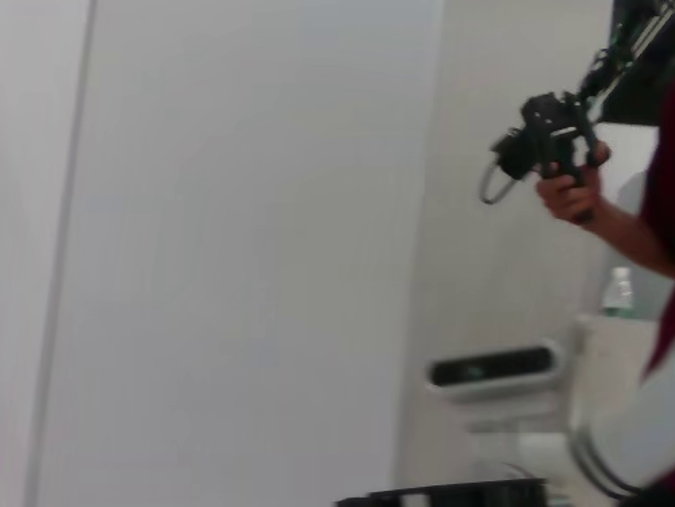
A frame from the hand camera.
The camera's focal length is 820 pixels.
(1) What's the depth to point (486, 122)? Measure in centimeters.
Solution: 177.5
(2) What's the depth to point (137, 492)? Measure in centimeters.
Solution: 90.2
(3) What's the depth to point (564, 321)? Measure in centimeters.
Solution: 168.8
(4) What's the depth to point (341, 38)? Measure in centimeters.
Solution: 91.6
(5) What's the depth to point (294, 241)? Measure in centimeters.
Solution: 90.9
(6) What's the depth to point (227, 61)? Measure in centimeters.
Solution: 91.2
